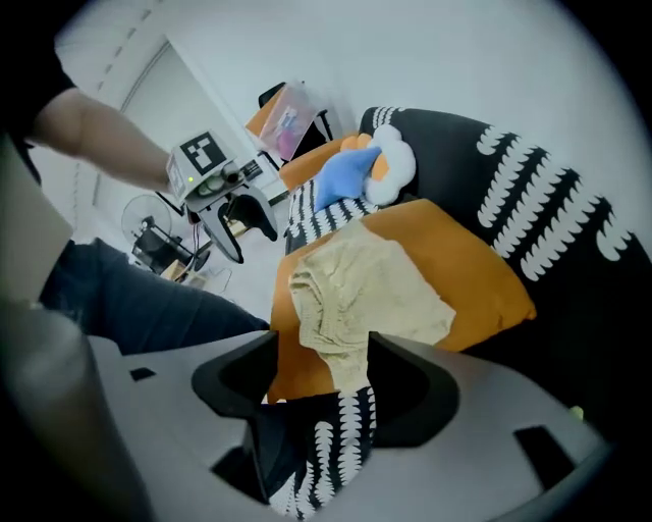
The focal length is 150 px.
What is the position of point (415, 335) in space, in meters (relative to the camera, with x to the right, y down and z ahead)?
(0.121, 0.104, 0.177)

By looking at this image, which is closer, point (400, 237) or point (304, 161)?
point (400, 237)

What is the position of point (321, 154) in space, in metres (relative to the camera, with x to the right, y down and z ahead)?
(-0.023, -0.640, 0.842)

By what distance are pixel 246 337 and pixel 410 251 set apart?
1.020 ft

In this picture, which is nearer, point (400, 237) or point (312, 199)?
point (400, 237)

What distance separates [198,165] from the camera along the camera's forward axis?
155 mm

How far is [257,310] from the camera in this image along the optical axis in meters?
1.053

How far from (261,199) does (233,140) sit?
75.08 inches

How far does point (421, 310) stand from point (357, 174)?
531mm

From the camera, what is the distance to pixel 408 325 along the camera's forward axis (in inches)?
7.29

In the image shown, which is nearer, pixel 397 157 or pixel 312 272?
pixel 312 272

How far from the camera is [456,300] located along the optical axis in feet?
0.636

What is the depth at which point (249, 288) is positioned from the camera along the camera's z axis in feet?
4.061

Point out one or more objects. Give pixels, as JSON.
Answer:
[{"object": "shorts", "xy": [363, 292]}]

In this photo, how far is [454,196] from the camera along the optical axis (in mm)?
294

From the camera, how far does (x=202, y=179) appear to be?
0.535 feet

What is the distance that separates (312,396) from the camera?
0.714ft

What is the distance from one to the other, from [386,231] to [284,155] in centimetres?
121.4
